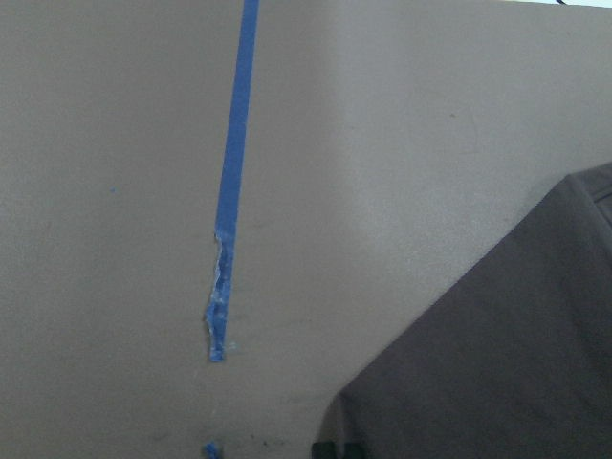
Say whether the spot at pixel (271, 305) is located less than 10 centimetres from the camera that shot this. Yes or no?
no
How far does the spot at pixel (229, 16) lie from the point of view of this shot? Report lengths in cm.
29.2 centimetres
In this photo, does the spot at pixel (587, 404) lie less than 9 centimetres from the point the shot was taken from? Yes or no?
no
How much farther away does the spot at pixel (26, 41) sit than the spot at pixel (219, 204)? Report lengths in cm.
5.5 centimetres
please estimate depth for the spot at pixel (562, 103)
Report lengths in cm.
26.5 centimetres
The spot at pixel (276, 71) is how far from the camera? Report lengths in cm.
26.6 centimetres
